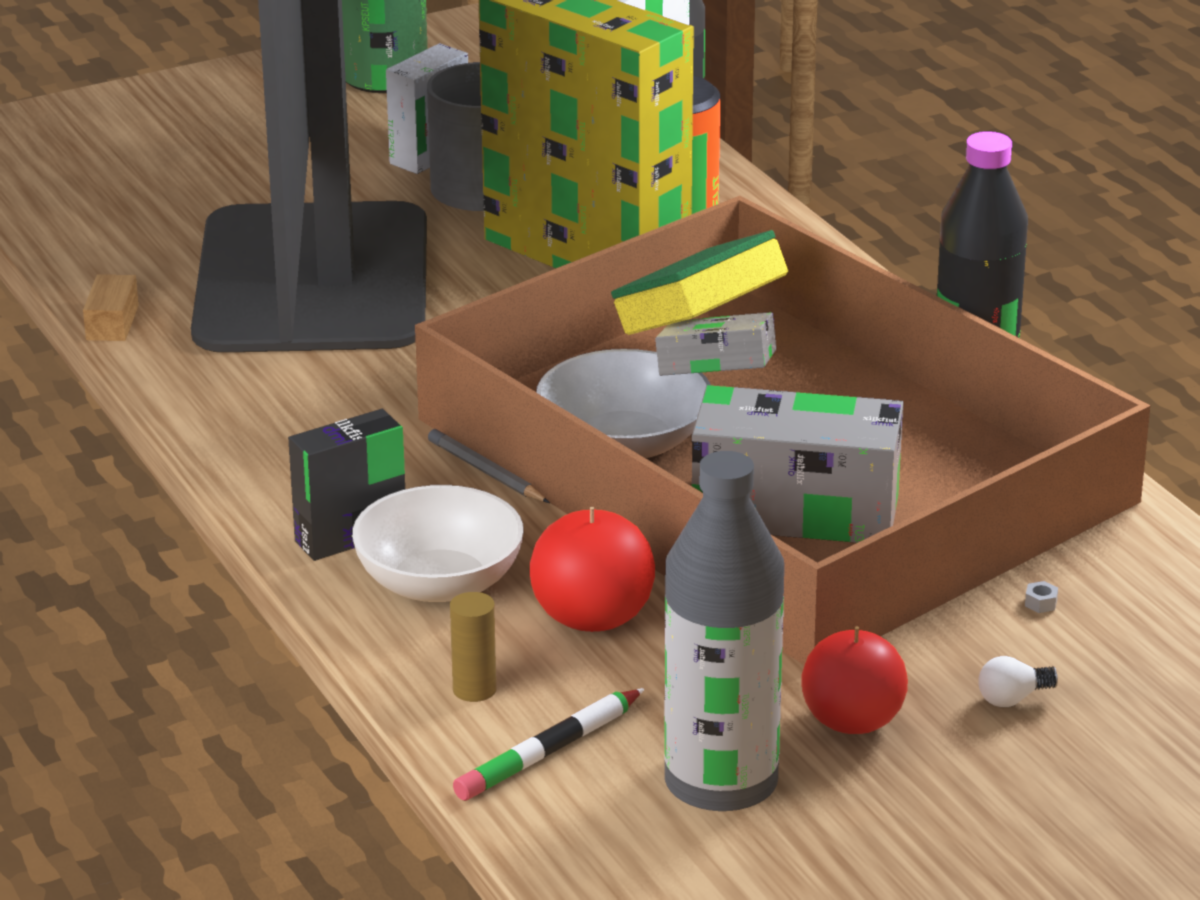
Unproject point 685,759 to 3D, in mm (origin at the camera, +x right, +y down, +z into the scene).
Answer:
(49, 179, 1905)

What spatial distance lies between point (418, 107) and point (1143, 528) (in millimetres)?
729

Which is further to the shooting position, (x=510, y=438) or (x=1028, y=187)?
(x=1028, y=187)

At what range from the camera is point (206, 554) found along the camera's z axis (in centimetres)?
331.5

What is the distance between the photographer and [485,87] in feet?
8.05

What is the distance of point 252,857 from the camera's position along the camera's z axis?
9.509ft

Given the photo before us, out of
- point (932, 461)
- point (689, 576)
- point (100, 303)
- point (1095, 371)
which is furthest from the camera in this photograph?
point (1095, 371)

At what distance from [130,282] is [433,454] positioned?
307 mm

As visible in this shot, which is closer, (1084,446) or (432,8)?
(1084,446)

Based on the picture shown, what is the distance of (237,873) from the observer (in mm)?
2879

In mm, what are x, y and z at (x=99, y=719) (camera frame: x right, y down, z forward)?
(-467, 251, 3075)

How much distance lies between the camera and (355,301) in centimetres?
242.1

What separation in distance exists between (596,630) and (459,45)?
0.91m

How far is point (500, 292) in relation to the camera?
7.533 feet

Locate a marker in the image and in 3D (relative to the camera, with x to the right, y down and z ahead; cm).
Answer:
(543, 744), at (-3.3, 17.4, 195.0)

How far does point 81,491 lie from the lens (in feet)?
11.21

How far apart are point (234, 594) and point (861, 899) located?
4.923ft

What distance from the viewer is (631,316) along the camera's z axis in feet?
7.49

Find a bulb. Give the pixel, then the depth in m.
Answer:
[1013, 680], 1.982 m
